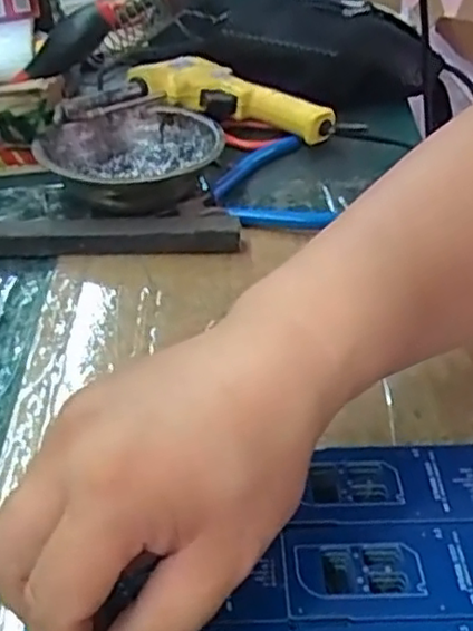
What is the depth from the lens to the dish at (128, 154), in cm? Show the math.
Edges: (35, 157), (224, 133)
Real size across the line of sight ≈ 13.5 cm
Size in pixels = √((224 - 35)² + (157 - 133)²) = 191 px
Focal length ≈ 750 px
Depth = focal length × real size / size in pixels = 750 × 13.5 / 191 = 53.0 cm
